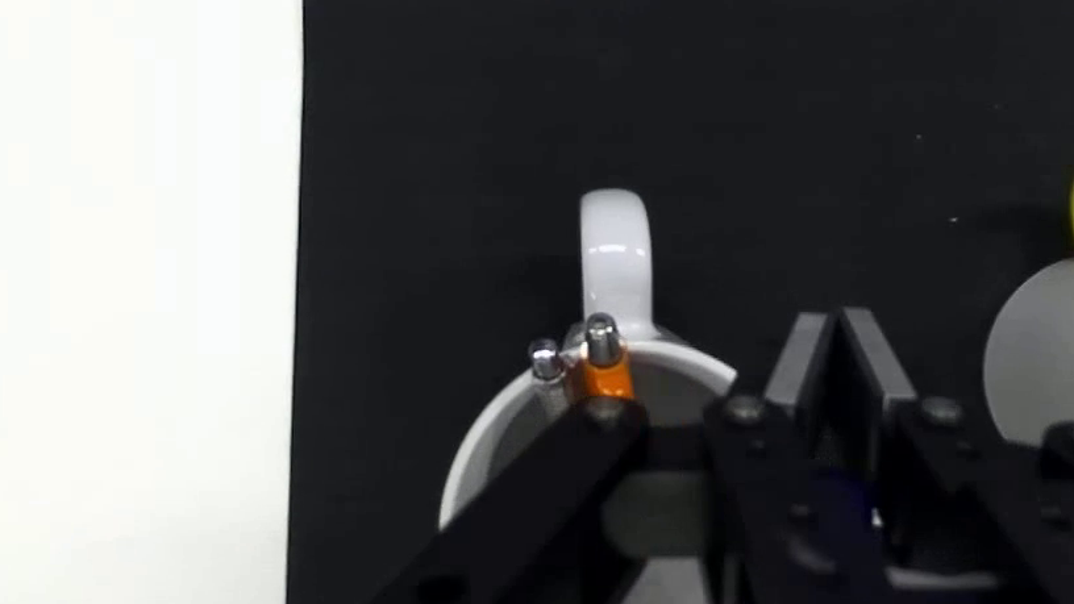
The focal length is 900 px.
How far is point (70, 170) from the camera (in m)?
0.294
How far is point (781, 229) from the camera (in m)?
0.311
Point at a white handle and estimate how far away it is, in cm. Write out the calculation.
Location: (616, 270)
Opposite edges: (582, 267), (650, 262)
Size in the image = √((650 − 582)² + (267 − 262)²) = 68 px
Physical size ≈ 1.7 cm
Depth = focal length × physical size ÷ size in the image = 900 × 1.7 ÷ 68 = 22.5 cm
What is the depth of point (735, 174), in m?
0.309
